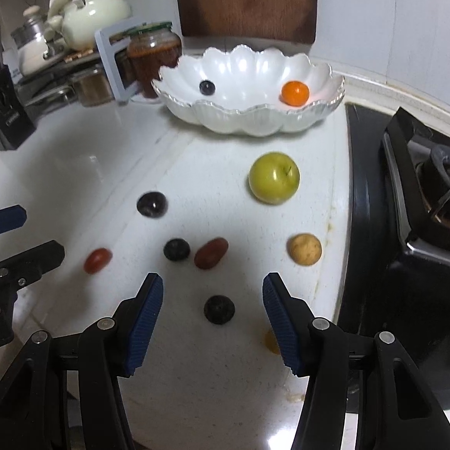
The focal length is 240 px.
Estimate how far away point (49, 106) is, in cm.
53.9
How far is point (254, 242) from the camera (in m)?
0.21
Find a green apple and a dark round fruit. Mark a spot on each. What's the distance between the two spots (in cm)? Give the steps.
Green apple: pixel (274, 173), depth: about 20.0 cm
Dark round fruit: pixel (219, 309), depth: about 16.2 cm
Gap across the image: about 11.4 cm
Depth gap = 20.0 - 16.2 = 3.8 cm
Distance = sqrt(gap across the image^2 + depth gap^2) = sqrt(11.4^2 + 3.8^2) = 12.0 cm
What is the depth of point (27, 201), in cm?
28.3
